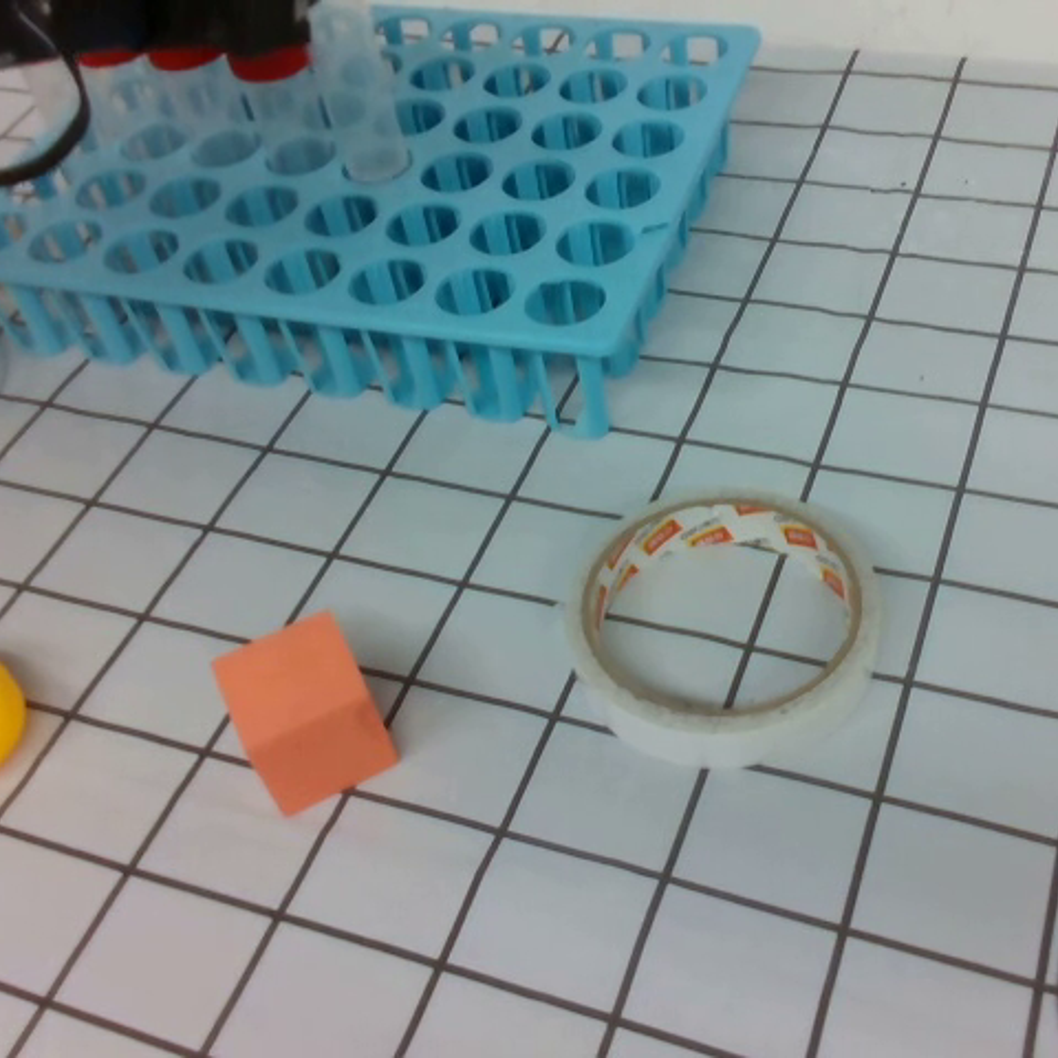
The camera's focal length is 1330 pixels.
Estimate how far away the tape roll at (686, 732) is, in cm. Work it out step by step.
Physical size ~ 9.2 cm
Edges: (565, 630), (878, 630)
Size in the image = 878 - 565 = 313 px
Depth = focal length * physical size / size in the image = 1330 * 9.2 / 313 = 39.1 cm
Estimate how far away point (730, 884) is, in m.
0.357
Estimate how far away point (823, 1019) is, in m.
0.333
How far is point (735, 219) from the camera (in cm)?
54.9
